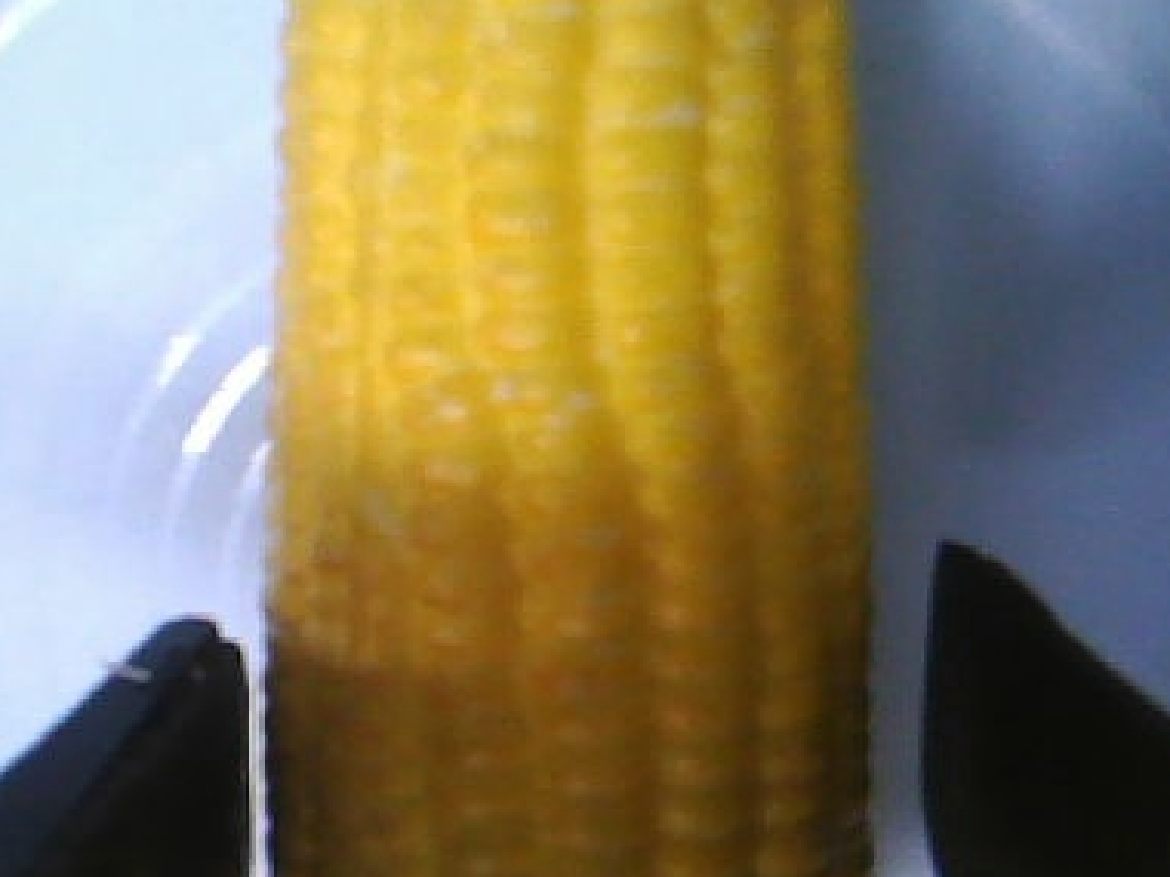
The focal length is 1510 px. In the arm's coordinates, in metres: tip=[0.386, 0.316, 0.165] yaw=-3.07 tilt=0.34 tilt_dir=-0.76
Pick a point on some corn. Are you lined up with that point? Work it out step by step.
Corn: pixel (571, 533)
Spot straight below the gripper: (604, 721)
Gap right in the image ≈ 0.001 m
Gap up in the image ≈ 0.019 m
Image right, in the arm's axes = (cos(yaw), sin(yaw)) = (cos(-3.07), sin(-3.07)) = (-0.997, -0.072)
Image up, in the arm's axes = (-sin(yaw), cos(yaw)) = (0.072, -0.997)
Move = gap right * image right + gap up * image up = 0.001 * (-0.997, -0.072) + 0.019 * (0.072, -0.997) = (0.000, -0.019) m
Target = tip + move = (0.386, 0.316) + (0.000, -0.019) = (0.386, 0.297) m
Distance to move = sqrt(0.000^2 + (-0.019)^2) = 0.019 m
Lined up (within 0.02 m)? 0.019 < 0.02, so yes
